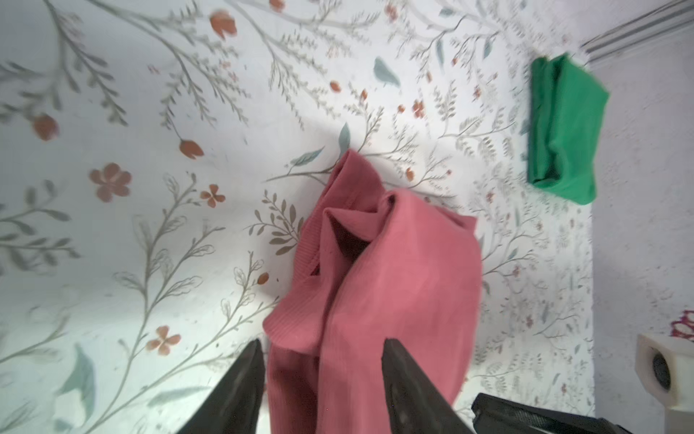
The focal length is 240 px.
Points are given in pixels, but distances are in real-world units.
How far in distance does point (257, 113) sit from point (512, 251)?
340 mm

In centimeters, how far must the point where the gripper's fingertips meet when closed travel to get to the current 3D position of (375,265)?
4.9

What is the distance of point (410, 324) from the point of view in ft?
0.509

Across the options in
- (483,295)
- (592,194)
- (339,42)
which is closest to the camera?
(339,42)

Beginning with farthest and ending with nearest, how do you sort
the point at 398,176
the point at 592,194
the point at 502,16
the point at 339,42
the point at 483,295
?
1. the point at 592,194
2. the point at 502,16
3. the point at 483,295
4. the point at 398,176
5. the point at 339,42

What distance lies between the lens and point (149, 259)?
0.125 metres

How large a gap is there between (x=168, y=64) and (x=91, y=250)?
96 mm

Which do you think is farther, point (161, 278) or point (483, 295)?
point (483, 295)

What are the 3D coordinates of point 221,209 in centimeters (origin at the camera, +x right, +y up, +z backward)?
(-6.2, 0.3, -14.2)

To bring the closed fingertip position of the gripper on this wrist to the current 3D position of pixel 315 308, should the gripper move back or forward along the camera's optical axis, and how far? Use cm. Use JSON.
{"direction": "forward", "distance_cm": 3.3}

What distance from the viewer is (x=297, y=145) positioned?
0.167m

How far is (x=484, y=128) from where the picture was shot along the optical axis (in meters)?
0.285

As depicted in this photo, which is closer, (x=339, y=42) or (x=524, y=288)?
(x=339, y=42)

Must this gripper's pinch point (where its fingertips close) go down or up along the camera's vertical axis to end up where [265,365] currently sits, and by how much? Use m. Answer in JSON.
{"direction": "down", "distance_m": 0.037}

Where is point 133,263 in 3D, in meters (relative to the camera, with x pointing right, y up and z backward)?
(-0.096, -0.023, -0.122)

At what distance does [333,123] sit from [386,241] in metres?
0.098

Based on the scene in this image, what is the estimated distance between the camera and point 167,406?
12.7 centimetres

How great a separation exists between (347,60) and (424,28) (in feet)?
0.359

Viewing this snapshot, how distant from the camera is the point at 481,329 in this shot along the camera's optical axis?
0.892ft

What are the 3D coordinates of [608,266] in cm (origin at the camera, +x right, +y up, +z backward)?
(56.7, -9.5, -48.7)

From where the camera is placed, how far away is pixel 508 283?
11.97 inches

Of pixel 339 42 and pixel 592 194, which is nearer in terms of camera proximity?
pixel 339 42

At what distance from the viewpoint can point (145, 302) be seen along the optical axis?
12.4cm

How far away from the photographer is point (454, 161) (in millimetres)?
255

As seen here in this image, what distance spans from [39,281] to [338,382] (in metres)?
0.144

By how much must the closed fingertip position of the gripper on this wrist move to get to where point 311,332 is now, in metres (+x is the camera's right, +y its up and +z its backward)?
(-0.007, -0.007, -0.033)

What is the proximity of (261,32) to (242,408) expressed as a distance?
0.185m
